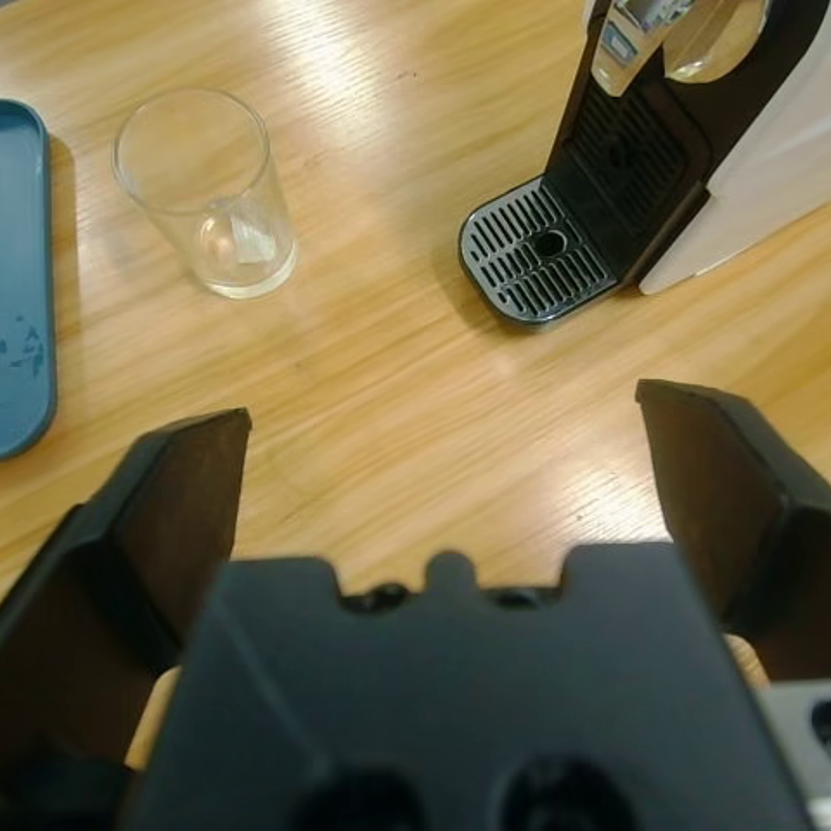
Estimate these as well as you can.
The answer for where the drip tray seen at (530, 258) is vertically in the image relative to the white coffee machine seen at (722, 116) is down.
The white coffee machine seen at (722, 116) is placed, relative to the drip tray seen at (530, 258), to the right in this shot.
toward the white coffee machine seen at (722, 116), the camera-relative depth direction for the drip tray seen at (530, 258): closer
